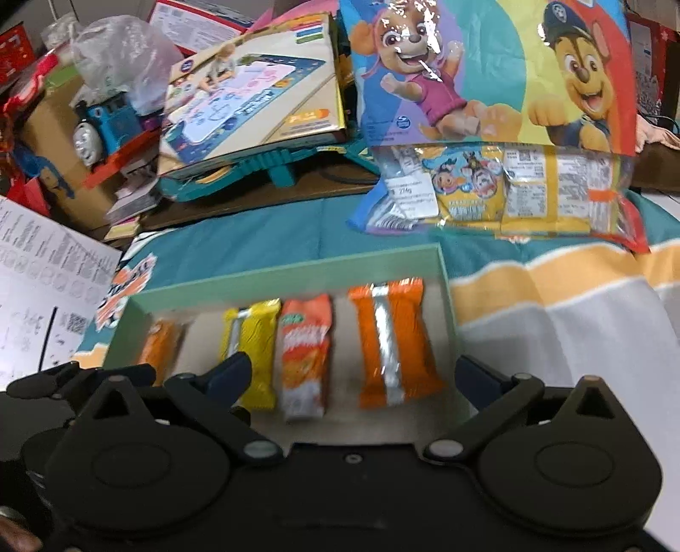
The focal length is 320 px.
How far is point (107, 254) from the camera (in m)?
0.615
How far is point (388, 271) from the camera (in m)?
0.291
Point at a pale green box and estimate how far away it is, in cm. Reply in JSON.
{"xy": [281, 272], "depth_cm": 29.8}
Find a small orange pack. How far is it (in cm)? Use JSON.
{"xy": [160, 346], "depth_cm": 30.6}
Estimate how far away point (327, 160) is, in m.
0.487
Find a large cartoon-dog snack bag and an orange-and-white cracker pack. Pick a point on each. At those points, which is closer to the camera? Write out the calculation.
Large cartoon-dog snack bag: at (497, 115), depth ≈ 25.0 cm
Orange-and-white cracker pack: at (304, 357), depth ≈ 27.5 cm
Comparison: 25.0 < 27.5
Closer to the camera: large cartoon-dog snack bag
